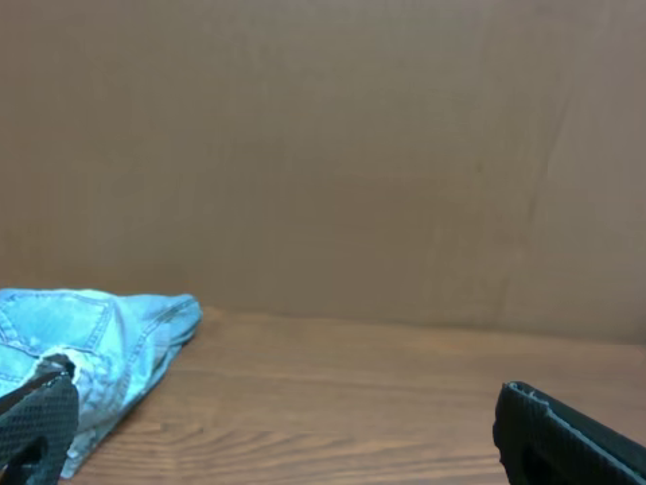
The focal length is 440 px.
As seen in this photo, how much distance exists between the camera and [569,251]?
677mm

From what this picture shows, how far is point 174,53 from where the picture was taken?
1.660 feet

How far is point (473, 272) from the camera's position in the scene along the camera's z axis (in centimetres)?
66.9

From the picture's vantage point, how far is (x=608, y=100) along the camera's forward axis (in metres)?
0.598

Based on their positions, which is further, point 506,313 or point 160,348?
point 506,313

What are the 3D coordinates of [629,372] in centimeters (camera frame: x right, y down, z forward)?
(42.8, 18.2, 64.0)

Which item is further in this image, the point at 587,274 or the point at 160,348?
the point at 587,274

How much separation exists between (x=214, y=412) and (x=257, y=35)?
0.422 meters

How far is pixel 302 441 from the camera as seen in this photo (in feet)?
1.351

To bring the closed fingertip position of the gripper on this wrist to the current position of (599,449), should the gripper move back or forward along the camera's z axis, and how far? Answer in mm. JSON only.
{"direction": "back", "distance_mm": 25}

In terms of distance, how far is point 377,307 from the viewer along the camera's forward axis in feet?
2.196

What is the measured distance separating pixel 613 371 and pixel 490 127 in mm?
382

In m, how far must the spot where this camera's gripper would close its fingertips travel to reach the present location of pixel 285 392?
0.405

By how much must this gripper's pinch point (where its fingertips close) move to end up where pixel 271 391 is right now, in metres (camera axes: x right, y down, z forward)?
(-0.049, 0.129, 0.380)

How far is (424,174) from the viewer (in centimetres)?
59.9

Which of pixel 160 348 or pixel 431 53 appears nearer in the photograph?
pixel 160 348

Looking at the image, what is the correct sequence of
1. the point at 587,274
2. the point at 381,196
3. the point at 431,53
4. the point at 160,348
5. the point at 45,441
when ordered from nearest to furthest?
the point at 45,441 → the point at 160,348 → the point at 431,53 → the point at 381,196 → the point at 587,274

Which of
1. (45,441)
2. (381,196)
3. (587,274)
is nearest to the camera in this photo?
(45,441)

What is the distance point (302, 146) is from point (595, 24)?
388mm

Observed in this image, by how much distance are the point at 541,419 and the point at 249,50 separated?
520 millimetres

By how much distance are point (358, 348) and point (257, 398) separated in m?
0.178

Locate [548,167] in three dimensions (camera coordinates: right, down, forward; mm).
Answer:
(308, -103, 622)

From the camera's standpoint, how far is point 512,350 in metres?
0.653

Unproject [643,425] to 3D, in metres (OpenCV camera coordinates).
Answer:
(0.367, 0.209, 0.524)

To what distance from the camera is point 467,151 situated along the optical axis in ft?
1.954

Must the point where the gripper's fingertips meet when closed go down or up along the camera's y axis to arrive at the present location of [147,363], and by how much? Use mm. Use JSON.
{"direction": "down", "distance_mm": 81}

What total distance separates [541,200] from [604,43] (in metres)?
0.205
